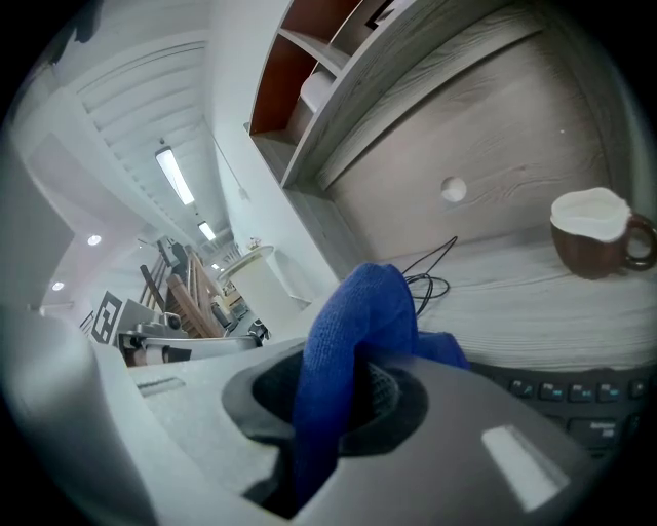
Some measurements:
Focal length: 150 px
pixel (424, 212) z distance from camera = 0.300m
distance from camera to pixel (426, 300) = 0.190m
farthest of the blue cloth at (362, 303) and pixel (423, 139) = Pixel (423, 139)
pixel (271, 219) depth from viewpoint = 1.138m
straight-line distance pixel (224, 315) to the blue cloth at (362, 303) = 3.547m
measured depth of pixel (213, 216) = 3.226m
